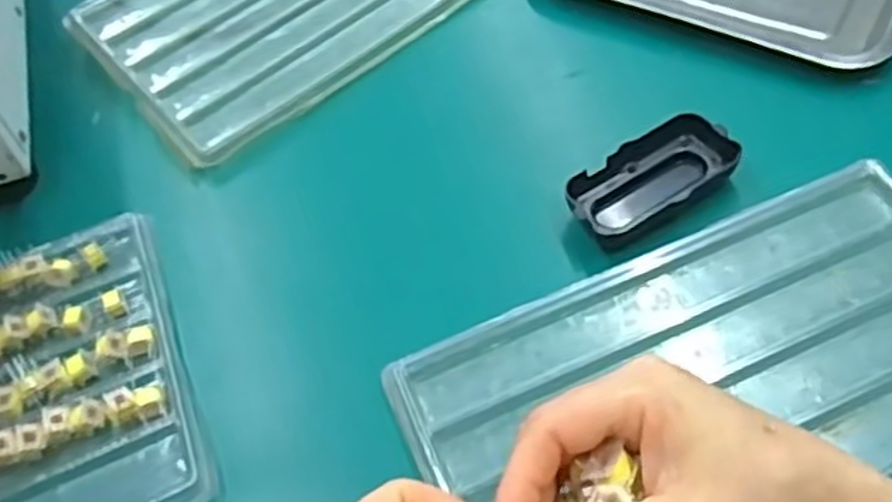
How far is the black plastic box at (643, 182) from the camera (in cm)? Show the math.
Opposite edges: (579, 222), (726, 132)
Real size ≈ 10.9 cm
Size in pixels = √((726 - 579)² + (222 - 132)²) = 172 px
Focal length ≈ 840 px
Distance from the camera = focal length · real size / size in pixels = 840 · 10.9 / 172 = 53.2 cm
